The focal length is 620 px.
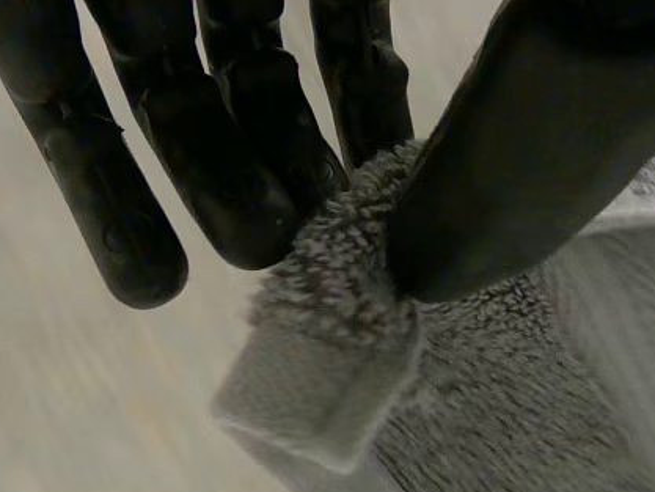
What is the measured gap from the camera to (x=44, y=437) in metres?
0.489

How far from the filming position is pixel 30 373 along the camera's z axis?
19.28 inches

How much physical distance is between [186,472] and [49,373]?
0.141 m

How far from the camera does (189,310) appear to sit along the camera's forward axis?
0.534 m

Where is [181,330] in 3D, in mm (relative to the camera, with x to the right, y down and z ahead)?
(-126, 74, 531)

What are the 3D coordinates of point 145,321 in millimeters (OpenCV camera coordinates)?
(-155, 65, 522)

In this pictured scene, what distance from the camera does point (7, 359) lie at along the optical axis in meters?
0.484

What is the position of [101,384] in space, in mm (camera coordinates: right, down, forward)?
(-189, 116, 506)

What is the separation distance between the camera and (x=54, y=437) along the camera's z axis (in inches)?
19.36

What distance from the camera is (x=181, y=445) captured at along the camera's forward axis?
0.520 meters

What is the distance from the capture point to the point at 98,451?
50.0 centimetres

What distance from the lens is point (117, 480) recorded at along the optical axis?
0.502m

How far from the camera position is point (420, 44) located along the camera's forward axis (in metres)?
0.634
